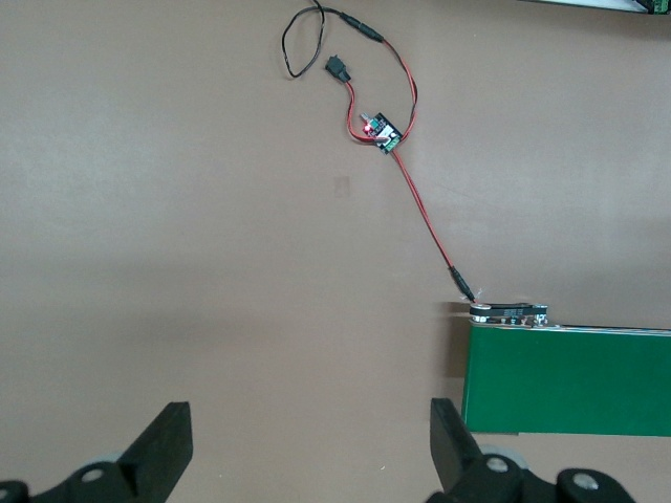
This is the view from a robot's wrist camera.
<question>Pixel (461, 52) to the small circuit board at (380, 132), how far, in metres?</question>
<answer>0.164 metres</answer>
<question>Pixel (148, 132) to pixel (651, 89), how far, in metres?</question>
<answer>0.729 metres</answer>
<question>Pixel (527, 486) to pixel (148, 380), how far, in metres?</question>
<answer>0.610 metres</answer>
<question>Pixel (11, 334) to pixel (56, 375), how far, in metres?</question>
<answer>0.085 metres</answer>
